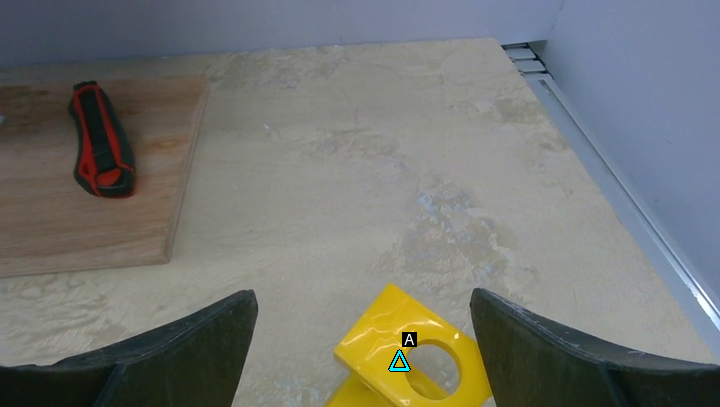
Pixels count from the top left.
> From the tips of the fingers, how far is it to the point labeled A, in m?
~0.028 m
